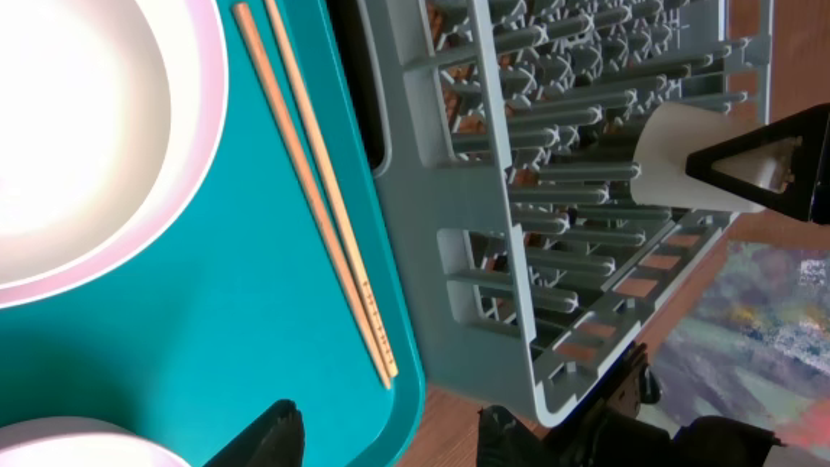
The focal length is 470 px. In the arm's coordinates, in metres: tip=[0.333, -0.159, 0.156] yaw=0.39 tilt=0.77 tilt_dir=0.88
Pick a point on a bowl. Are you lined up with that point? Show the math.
Bowl: at (80, 99)
Where the gripper would land if lowered vertically: (161, 293)
Offset right in the image ≈ -0.029 m
Offset up in the image ≈ 0.083 m
Image right, in the arm's axes = (cos(yaw), sin(yaw)) = (cos(0.39), sin(0.39)) = (0.925, 0.380)
Image up, in the arm's axes = (-sin(yaw), cos(yaw)) = (-0.380, 0.925)
Move = offset right * image right + offset up * image up = -0.029 * (0.925, 0.380) + 0.083 * (-0.380, 0.925) = (-0.058, 0.066) m
Goal = tip + move = (0.333, -0.159) + (-0.058, 0.066) = (0.275, -0.093) m
Length of the move = sqrt((-0.058)^2 + 0.066^2) = 0.088 m
Lined up (within 0.02 m)? 0.088 >= 0.02, so no
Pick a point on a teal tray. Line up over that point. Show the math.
Teal tray: at (211, 333)
Where the gripper would land if lowered vertically: (161, 293)
Offset right in the image ≈ 0.023 m
Offset up in the image ≈ -0.023 m
Image right, in the arm's axes = (cos(yaw), sin(yaw)) = (cos(0.39), sin(0.39)) = (0.925, 0.380)
Image up, in the arm's axes = (-sin(yaw), cos(yaw)) = (-0.380, 0.925)
Move = offset right * image right + offset up * image up = 0.023 * (0.925, 0.380) + (-0.023) * (-0.380, 0.925) = (0.030, -0.013) m
Goal = tip + move = (0.333, -0.159) + (0.030, -0.013) = (0.363, -0.172) m
Length of the move = sqrt(0.030^2 + (-0.013)^2) = 0.033 m
Lined up before moving (within 0.02 m)? 0.033 >= 0.02, so no
